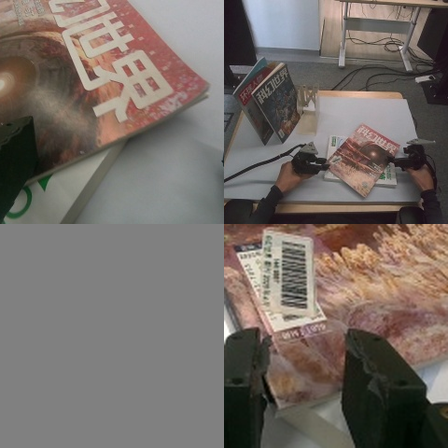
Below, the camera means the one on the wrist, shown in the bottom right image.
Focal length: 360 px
In the real scene, point x=277, y=264 and point x=418, y=304 are separated by 58 mm, point to point.
The distance between the lens and point x=410, y=316 is 143 mm.
Between point x=418, y=304 and point x=319, y=364, the one that comes first in depth is point x=319, y=364.
In this photo, of point x=229, y=402 and point x=228, y=226, the one closer to the camera is point x=229, y=402.
